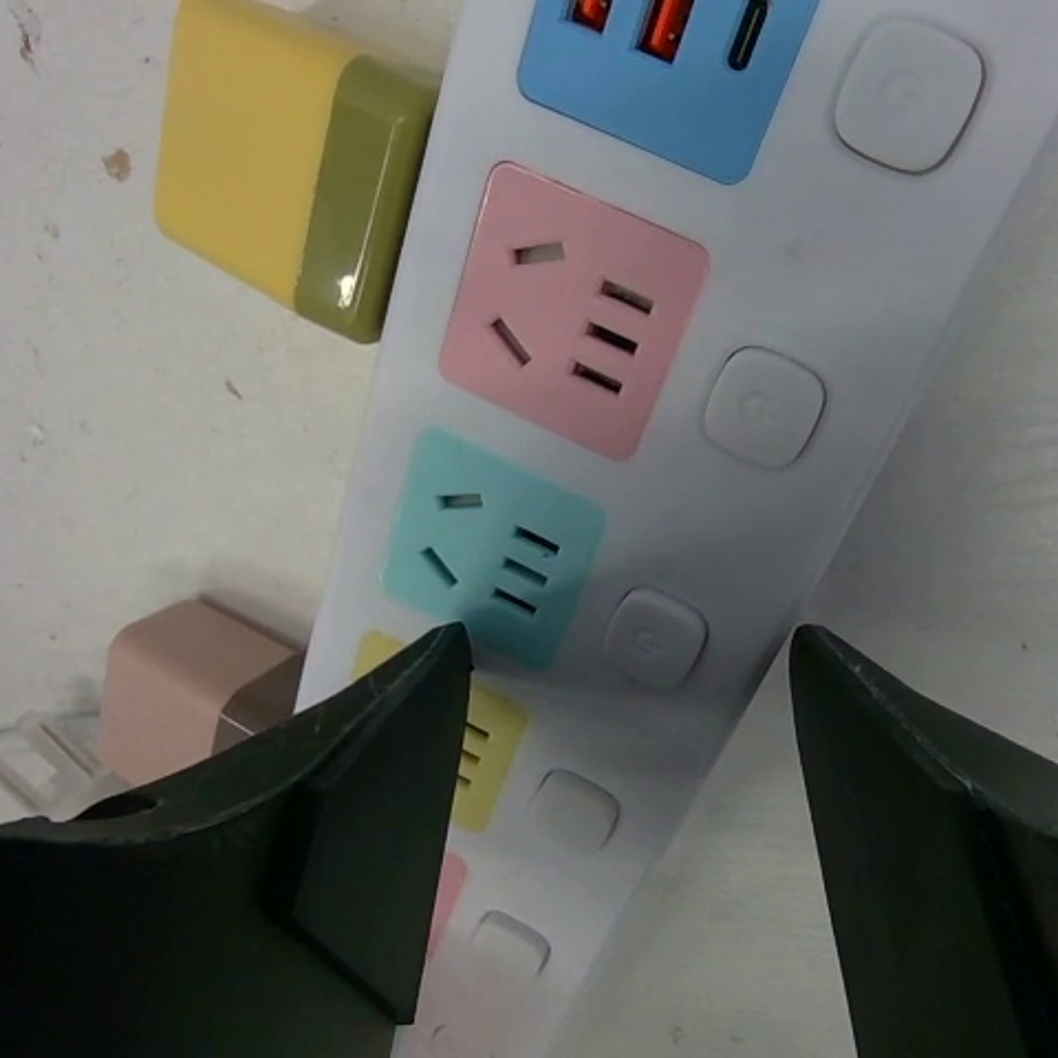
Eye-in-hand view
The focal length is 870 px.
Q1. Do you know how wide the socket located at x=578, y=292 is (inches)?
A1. 1.3

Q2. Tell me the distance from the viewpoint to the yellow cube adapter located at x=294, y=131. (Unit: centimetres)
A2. 12.7

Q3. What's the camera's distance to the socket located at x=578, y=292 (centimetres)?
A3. 12.3

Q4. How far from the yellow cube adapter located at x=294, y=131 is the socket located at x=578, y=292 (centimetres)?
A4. 4.9

